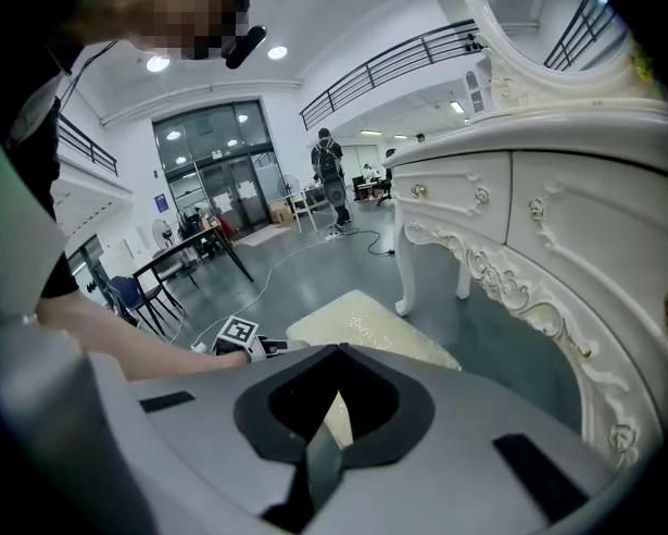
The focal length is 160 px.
Please report the distance between the lens and the spot at 260,129. (in centimeters) Answer in JSON.
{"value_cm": 429}
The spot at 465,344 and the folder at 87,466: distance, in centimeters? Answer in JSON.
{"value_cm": null}
Find a curved leg and give the pixel. Answer in JSON.
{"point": [405, 276]}
